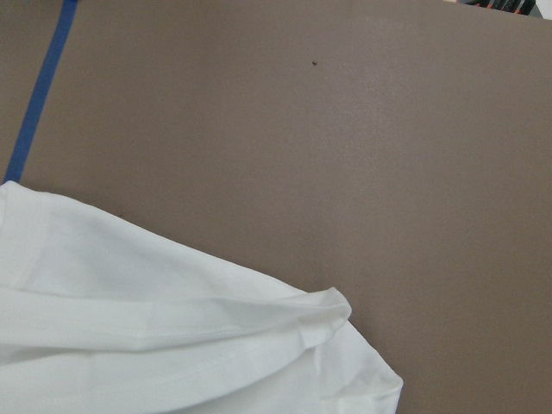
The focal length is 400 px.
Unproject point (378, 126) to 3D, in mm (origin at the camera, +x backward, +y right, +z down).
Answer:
(-291, 74, -58)

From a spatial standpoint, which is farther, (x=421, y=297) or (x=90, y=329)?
(x=421, y=297)

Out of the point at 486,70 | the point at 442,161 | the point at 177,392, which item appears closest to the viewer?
the point at 177,392

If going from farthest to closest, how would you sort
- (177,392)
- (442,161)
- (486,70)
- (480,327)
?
(486,70) > (442,161) > (480,327) > (177,392)

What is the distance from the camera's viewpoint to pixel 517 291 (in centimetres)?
26.7

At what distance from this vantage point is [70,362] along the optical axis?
23.1 centimetres

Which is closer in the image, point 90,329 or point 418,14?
point 90,329

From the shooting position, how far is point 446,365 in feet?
0.821

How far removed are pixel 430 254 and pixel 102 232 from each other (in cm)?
21.6

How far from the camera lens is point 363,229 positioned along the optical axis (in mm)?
269

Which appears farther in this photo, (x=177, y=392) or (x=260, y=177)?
(x=260, y=177)

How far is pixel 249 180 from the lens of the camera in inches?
10.70

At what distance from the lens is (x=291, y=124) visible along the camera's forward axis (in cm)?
28.6

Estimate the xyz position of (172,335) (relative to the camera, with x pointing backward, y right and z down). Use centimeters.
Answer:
(-24.0, -6.3, 7.8)

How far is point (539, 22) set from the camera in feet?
1.082

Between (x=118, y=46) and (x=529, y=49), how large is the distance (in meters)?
0.321

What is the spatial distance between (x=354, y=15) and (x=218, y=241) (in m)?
0.208

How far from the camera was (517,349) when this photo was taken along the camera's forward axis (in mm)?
256

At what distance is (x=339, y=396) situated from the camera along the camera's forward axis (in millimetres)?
236

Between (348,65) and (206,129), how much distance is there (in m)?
0.119

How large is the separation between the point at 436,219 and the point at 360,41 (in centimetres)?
14.8

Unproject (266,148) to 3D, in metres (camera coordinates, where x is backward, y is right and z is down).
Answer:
(-0.279, -0.007, -0.040)

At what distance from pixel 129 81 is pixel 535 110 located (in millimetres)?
305
